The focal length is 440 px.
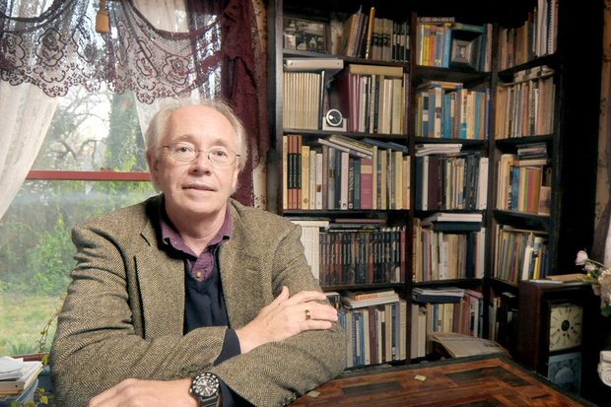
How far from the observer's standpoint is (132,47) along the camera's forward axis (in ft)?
7.13

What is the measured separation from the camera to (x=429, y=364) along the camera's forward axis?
1050 mm

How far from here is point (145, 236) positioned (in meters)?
1.24

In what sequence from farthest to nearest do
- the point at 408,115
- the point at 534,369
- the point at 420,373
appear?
the point at 408,115, the point at 534,369, the point at 420,373

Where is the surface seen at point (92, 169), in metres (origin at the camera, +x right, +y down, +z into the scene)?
(-1.11, -0.17, 2.35)

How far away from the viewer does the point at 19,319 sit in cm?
234

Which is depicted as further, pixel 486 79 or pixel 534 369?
pixel 486 79

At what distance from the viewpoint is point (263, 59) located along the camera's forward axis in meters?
2.48

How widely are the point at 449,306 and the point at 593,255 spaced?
802 millimetres

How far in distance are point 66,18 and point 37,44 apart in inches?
7.0

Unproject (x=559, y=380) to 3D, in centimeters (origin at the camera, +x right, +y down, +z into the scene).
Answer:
(120, 84, 206)

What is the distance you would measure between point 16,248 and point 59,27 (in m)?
1.13

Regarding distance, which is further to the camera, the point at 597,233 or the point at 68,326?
the point at 597,233

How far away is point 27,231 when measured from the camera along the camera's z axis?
2309 millimetres

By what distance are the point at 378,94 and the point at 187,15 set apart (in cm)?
107

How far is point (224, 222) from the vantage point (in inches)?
54.3

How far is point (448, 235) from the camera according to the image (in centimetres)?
262

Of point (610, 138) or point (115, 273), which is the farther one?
point (610, 138)

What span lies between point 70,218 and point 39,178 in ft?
0.80

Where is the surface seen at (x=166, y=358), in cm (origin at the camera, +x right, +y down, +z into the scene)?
(-30, 33, 95)

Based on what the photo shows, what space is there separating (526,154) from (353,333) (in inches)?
54.0

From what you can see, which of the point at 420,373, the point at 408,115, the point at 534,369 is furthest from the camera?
the point at 408,115

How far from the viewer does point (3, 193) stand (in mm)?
2107
